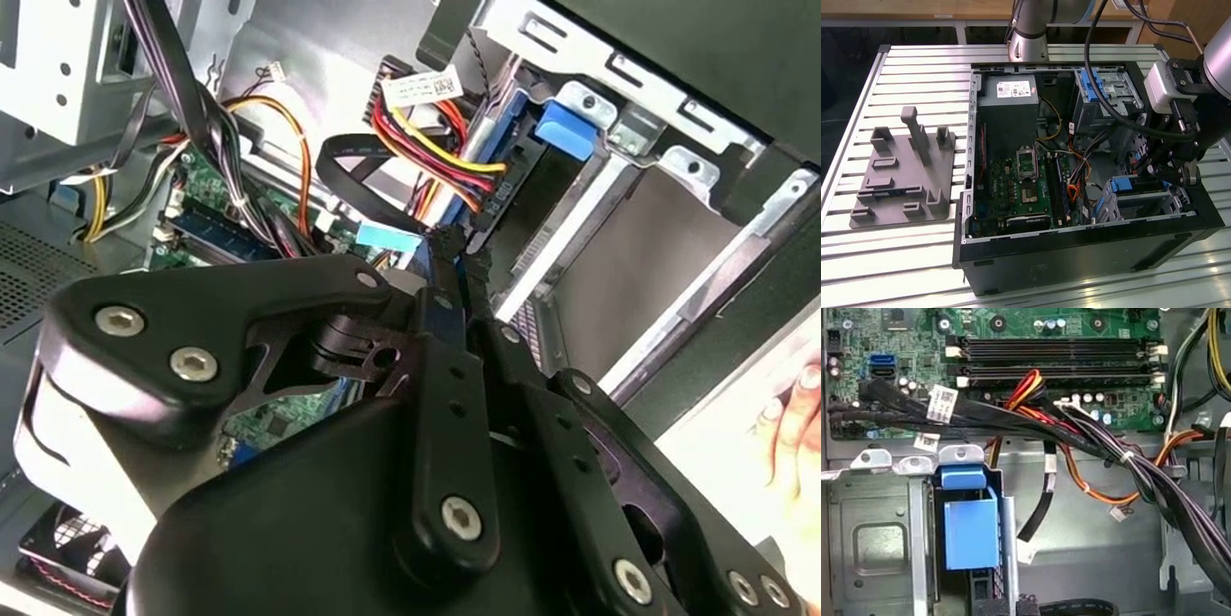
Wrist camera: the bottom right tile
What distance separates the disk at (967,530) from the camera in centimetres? 17.2
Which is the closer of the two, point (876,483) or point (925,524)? point (925,524)
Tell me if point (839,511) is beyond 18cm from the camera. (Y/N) Y
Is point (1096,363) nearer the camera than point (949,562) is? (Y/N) N
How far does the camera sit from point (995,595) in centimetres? 18.1
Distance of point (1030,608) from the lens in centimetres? 14.7
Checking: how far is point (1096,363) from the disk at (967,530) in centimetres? 19.8
